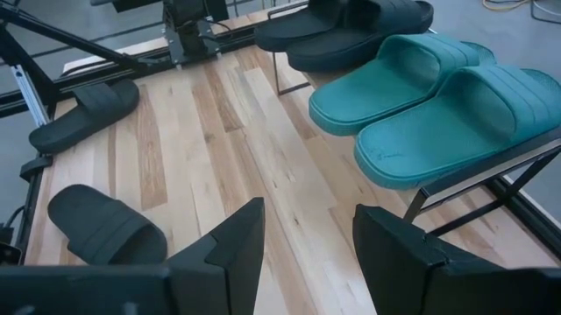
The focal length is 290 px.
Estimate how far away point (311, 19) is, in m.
0.48
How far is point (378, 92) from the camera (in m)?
0.35
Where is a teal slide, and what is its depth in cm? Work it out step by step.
Pixel: (400, 79)
Edges: (312, 119), (458, 41)
Apparent size = sqrt((458 - 312)**2 + (119 - 41)**2) = 166 px
True size ~ 20.3 cm
Distance = focal length * true size / apparent size = 290 * 20.3 / 166 = 35.5 cm
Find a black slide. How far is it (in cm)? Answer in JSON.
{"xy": [106, 101], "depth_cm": 60.6}
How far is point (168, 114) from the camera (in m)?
0.63
